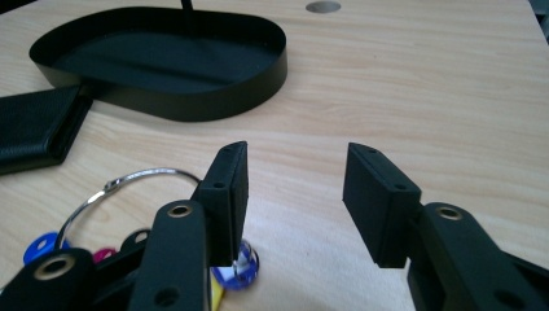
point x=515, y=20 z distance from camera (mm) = 325
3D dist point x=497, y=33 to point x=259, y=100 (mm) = 282
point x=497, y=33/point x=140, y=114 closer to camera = point x=140, y=114
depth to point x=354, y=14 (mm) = 370
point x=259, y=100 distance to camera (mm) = 244
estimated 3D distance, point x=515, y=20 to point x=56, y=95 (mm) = 494
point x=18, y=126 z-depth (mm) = 224
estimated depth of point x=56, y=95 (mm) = 253
